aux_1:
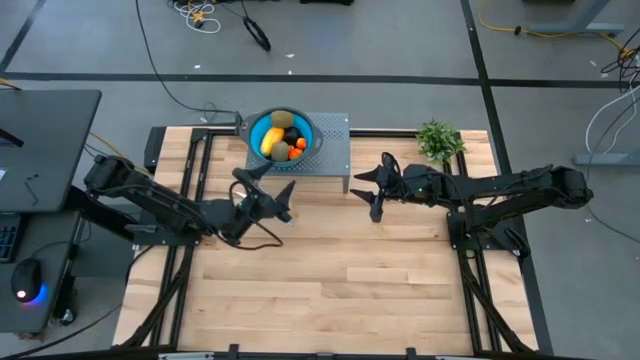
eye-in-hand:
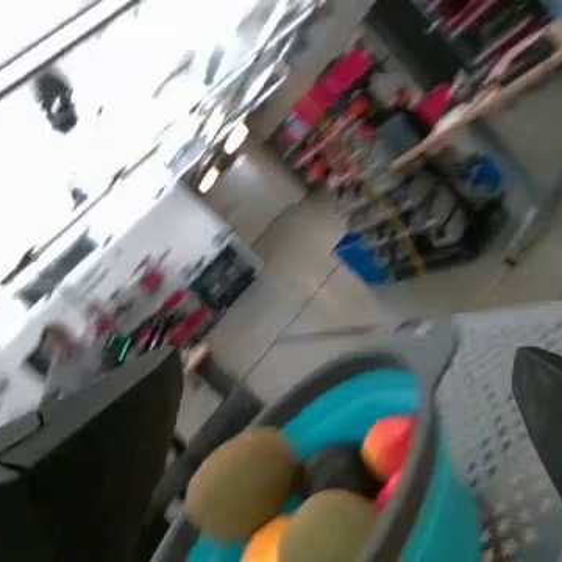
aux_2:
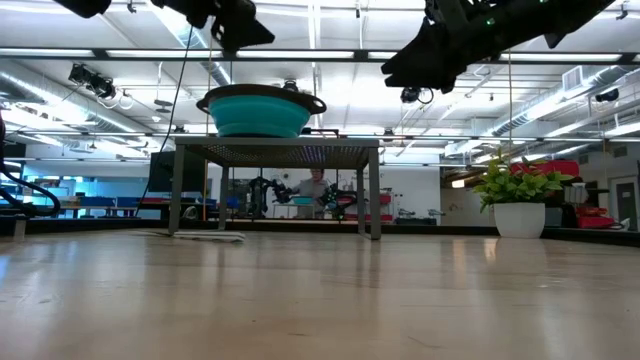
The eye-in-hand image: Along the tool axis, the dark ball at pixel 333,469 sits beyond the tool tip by 5.2 inches.
